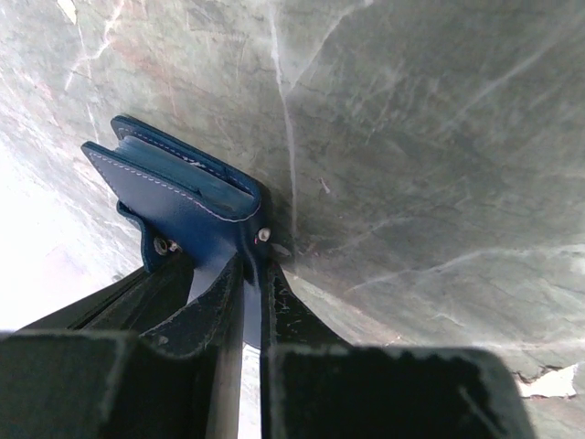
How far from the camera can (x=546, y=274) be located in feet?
0.267

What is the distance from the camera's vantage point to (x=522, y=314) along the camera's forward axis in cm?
9.3

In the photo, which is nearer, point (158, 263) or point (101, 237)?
point (158, 263)

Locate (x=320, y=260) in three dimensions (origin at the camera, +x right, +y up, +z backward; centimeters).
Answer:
(0.9, -1.4, -13.4)

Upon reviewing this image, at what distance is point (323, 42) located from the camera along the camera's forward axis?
0.076 meters

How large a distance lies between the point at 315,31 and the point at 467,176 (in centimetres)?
4.0

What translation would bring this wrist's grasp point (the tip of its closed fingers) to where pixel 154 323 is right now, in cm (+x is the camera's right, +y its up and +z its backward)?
(-4.2, -2.3, -0.6)

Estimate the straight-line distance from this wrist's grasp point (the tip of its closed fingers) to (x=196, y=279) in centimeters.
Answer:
5.2

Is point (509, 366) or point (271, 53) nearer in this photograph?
point (271, 53)

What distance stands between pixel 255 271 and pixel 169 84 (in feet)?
0.226

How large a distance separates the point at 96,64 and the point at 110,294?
0.087 metres

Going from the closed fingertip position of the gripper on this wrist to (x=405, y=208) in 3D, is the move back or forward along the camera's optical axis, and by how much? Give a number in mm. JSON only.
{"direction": "back", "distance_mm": 56}

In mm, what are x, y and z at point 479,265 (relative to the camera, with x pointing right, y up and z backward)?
(42, -10, -91)

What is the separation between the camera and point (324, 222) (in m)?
0.117

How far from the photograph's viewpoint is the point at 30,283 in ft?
2.383

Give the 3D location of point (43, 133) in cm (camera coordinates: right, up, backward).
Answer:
(-16.2, 5.6, -24.7)

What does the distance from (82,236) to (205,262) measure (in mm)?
336

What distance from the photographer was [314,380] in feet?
0.105

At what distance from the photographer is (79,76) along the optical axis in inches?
6.02

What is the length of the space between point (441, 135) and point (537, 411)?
91 millimetres

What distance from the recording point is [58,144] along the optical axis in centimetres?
24.2

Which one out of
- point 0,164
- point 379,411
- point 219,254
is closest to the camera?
point 379,411

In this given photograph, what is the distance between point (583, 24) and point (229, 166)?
0.096 metres

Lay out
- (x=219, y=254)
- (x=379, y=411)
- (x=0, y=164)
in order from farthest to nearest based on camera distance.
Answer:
(x=0, y=164) > (x=219, y=254) > (x=379, y=411)

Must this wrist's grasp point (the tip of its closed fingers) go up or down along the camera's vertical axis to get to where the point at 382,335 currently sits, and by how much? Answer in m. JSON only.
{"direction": "down", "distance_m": 0.023}

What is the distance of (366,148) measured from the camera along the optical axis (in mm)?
88
